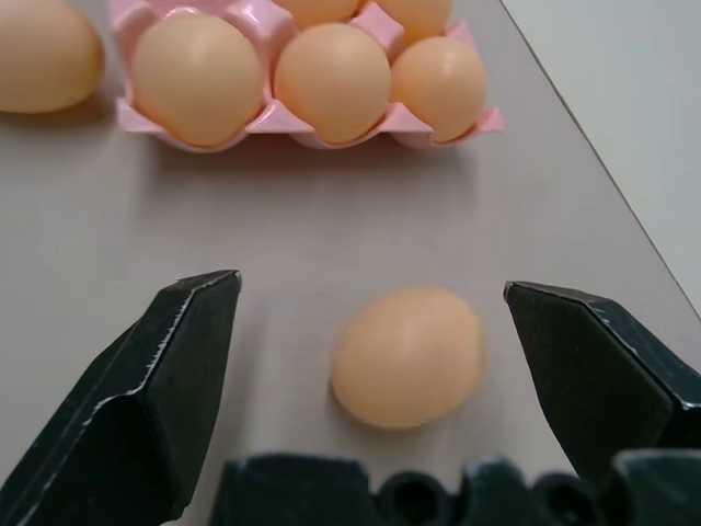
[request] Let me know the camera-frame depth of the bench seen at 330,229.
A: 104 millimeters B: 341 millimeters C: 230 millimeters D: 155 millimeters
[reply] D: 155 millimeters
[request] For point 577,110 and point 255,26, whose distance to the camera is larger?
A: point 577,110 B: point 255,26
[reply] A: point 577,110
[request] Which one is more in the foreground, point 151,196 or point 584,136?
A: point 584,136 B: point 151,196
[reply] B: point 151,196
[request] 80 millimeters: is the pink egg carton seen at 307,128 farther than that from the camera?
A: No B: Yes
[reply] B: Yes
